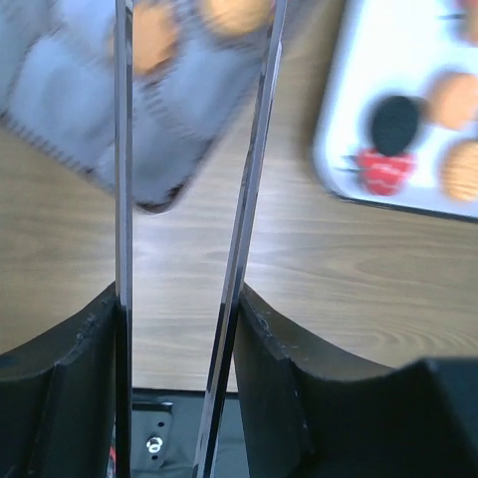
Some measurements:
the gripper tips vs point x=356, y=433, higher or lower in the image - higher
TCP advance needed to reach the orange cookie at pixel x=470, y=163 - 0.164 m
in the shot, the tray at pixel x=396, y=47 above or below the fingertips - above
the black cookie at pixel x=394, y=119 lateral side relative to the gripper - right
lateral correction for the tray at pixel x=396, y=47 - right
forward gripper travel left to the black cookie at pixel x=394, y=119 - 0.173 m
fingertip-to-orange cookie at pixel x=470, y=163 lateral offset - right 0.235 m
